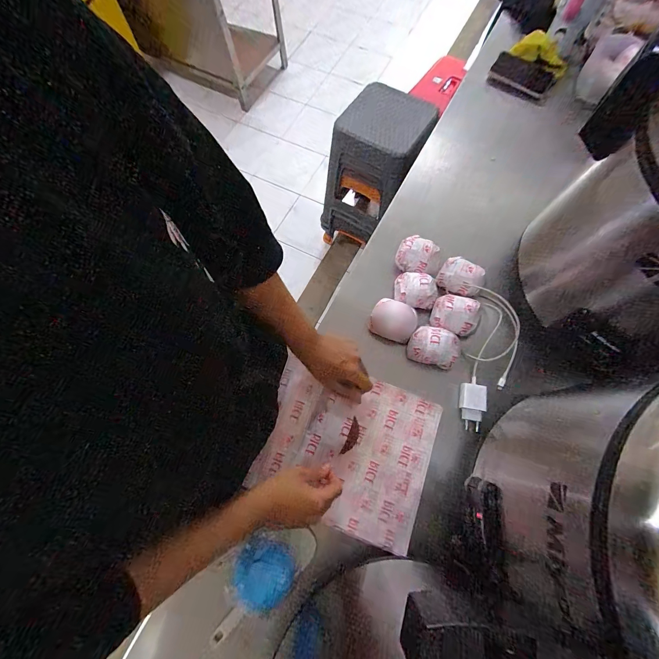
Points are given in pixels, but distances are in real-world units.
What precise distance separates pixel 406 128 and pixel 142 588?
4.281ft

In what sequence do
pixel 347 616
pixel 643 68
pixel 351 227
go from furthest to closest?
pixel 351 227, pixel 347 616, pixel 643 68

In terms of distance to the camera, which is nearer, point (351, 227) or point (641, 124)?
point (641, 124)

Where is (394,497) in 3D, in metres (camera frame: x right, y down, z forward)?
(0.109, 0.280, 0.540)

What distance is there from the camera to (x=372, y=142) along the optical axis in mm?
1064

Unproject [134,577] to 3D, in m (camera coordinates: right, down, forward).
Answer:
(-0.209, 0.265, 0.346)

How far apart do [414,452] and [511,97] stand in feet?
3.002

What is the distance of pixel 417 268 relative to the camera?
0.634 metres

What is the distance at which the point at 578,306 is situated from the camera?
51.6 centimetres

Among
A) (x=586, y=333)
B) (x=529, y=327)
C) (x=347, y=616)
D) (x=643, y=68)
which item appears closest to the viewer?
(x=643, y=68)

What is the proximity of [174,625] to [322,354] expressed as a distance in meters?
0.463

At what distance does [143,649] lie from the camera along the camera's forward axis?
480mm

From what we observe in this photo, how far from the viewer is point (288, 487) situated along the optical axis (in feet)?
1.574

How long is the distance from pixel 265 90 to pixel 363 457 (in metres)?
2.543

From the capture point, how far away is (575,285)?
1.719 ft

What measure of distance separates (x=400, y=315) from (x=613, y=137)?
372mm

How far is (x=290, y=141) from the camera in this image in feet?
6.537

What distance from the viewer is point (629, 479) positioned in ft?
0.908

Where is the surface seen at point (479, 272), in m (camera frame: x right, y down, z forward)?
(0.281, -0.107, 0.607)

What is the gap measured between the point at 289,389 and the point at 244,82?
81.56 inches

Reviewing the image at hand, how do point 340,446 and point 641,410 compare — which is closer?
point 641,410

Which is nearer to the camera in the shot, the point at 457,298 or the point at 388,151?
the point at 457,298

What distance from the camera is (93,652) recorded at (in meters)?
0.291
